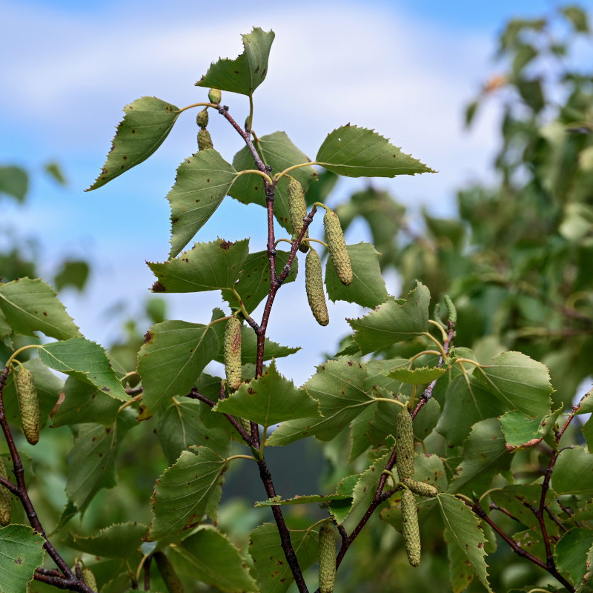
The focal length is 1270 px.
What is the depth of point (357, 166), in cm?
44.8
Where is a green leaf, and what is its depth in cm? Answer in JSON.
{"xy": [365, 155], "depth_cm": 44.5}
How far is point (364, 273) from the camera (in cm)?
45.9
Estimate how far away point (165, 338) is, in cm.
41.9
